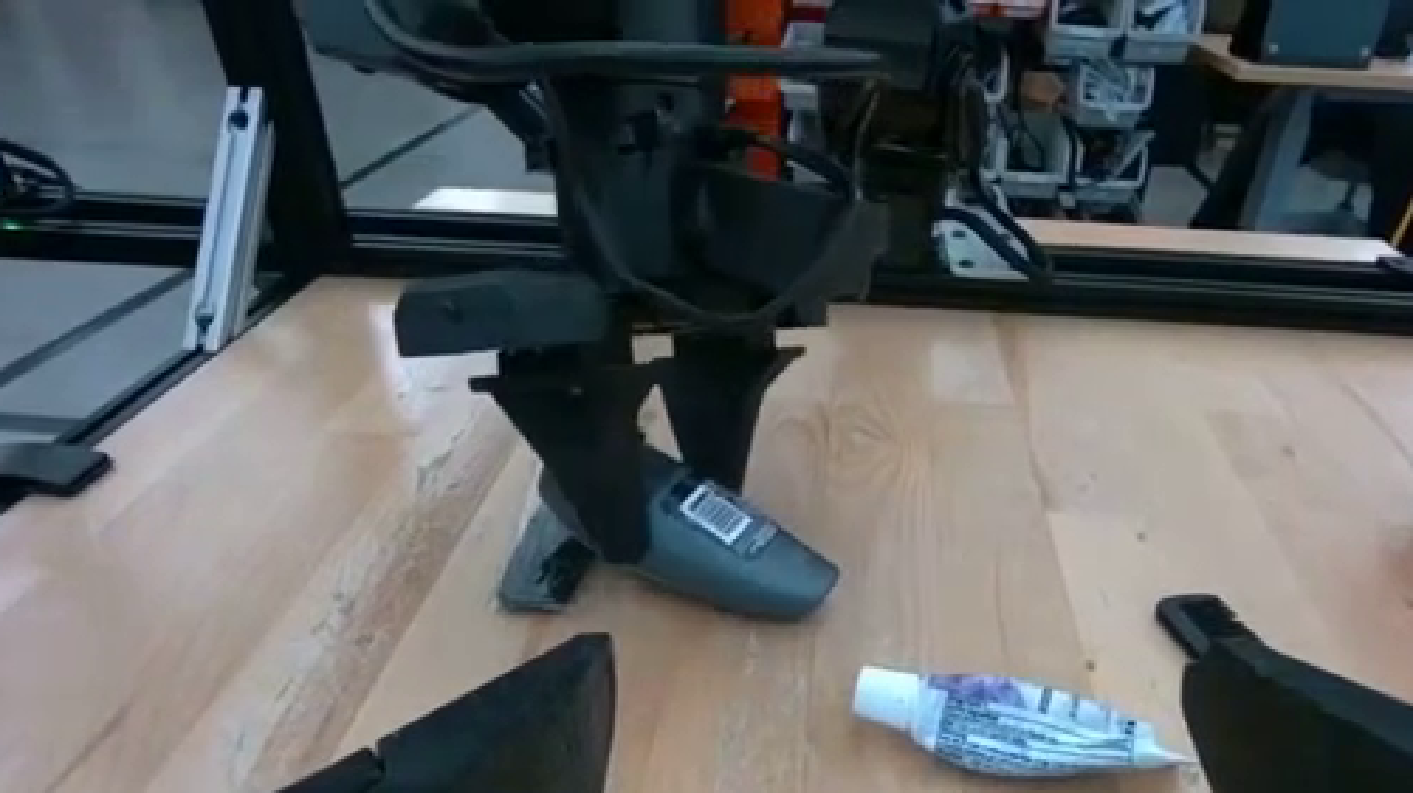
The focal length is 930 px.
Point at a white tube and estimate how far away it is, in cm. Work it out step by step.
Location: (994, 723)
Edge pixels: (1015, 773), (1030, 684)
Span in pixels = sqrt((1030 - 1015)^2 + (773 - 684)^2) = 90 px
Physical span: about 2.6 cm
Distance from the camera = focal length * physical span / span in pixels = 930 * 2.6 / 90 = 26.9 cm
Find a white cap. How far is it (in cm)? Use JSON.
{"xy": [889, 689], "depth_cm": 27.7}
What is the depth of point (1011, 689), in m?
0.270
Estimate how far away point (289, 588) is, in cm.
33.2
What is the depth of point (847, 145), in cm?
50.8
